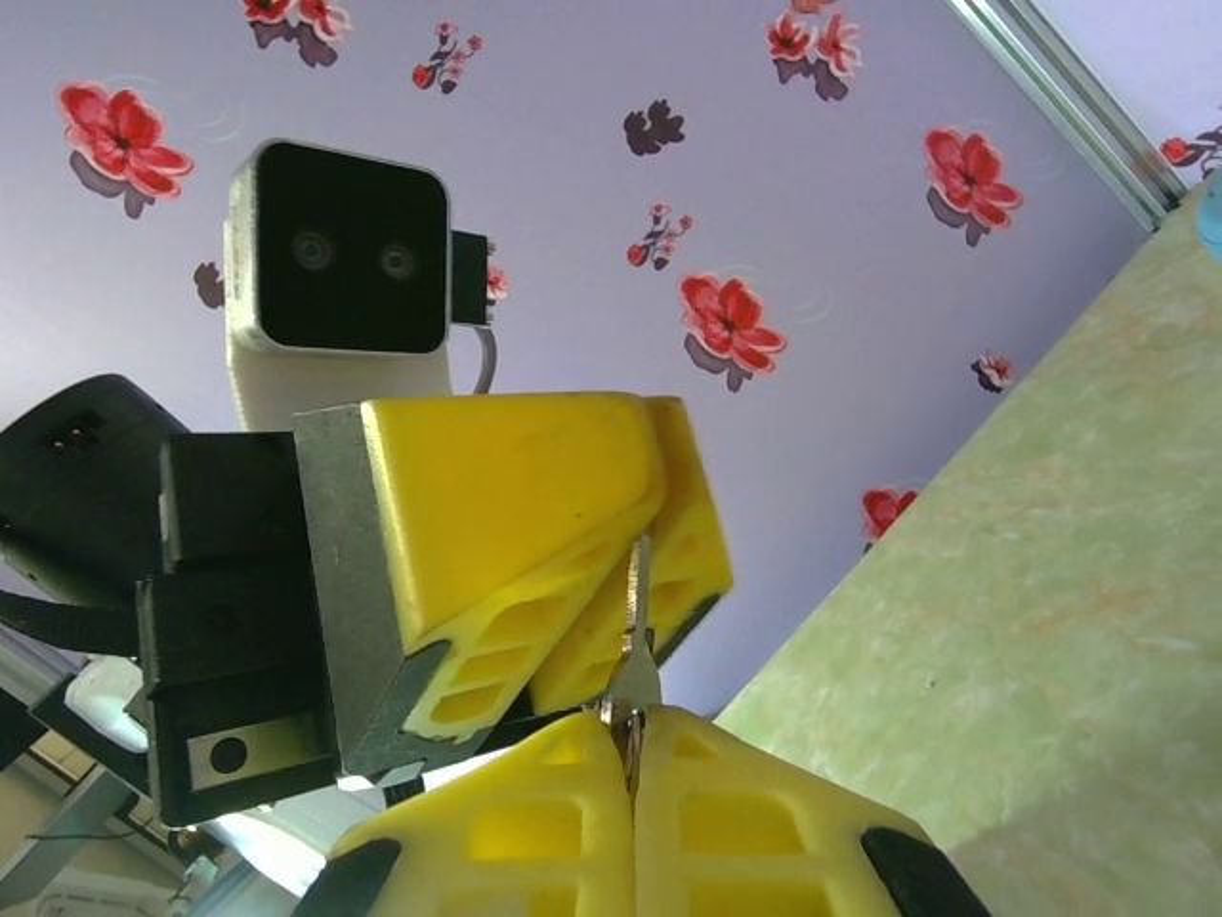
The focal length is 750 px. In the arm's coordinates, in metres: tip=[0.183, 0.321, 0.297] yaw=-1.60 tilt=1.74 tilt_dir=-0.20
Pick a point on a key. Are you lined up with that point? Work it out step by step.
Key: at (634, 660)
Where the gripper would land if lowered vertically: (630, 751)
Error right in the image ≈ 0.008 m
Error up in the image ≈ 0.002 m
Image right, in the arm's axes = (cos(yaw), sin(yaw)) = (cos(-1.60), sin(-1.60)) = (-0.029, -1.000)
Image up, in the arm's axes = (-sin(yaw), cos(yaw)) = (1.000, -0.029)
Move = error right × image right + error up × image up = 0.008 × (-0.029, -1.000) + 0.002 × (1.000, -0.029) = (0.002, -0.008) m
New position = tip + move = (0.183, 0.321) + (0.002, -0.008) = (0.185, 0.313) m
Distance to move = √(0.002² + (-0.008)²) = 0.008 m
Lined up (within 0.02 m)? 0.008 < 0.02, so yes
